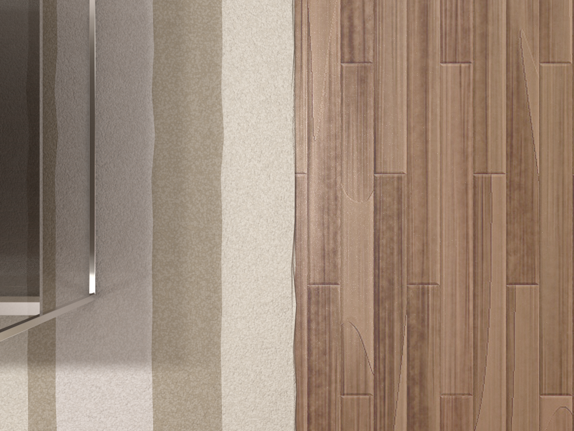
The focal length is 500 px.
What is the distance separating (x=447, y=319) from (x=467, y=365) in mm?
131

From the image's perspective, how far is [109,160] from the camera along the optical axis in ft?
4.20

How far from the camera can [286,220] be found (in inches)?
50.4

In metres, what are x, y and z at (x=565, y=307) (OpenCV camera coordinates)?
(0.72, 0.24, 1.29)

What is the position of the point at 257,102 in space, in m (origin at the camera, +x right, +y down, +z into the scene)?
(-0.08, -0.29, 1.28)

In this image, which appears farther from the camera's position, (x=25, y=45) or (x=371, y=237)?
(x=371, y=237)

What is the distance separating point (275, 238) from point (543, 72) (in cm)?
82

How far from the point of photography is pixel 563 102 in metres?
1.29

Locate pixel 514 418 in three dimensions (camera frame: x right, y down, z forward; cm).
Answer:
(59, 52, 129)

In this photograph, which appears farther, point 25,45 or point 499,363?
point 499,363

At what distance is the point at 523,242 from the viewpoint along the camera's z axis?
4.22ft

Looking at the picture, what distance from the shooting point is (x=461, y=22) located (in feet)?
4.22

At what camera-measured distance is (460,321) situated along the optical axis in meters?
1.29

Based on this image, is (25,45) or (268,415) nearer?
(25,45)

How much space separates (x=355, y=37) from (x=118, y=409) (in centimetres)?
114

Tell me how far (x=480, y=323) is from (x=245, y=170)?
0.72 meters

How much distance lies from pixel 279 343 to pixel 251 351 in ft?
0.25

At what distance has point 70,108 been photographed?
4.19 ft

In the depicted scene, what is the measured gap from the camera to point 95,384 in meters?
1.28

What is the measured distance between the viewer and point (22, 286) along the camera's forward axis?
3.33 feet

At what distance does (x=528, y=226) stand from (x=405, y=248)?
0.32 meters
